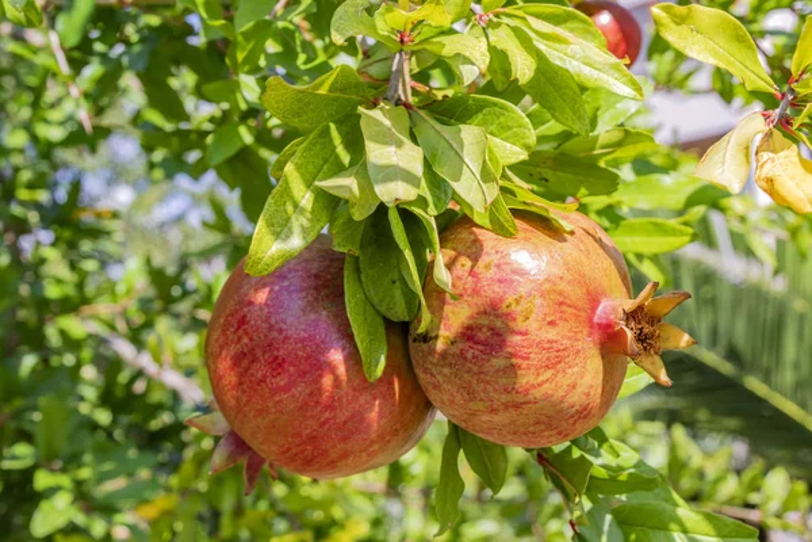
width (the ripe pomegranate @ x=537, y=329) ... 91 millimeters
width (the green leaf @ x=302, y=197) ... 22 millimeters
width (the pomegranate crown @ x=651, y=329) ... 40 millimeters
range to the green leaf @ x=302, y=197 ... 464 millimeters
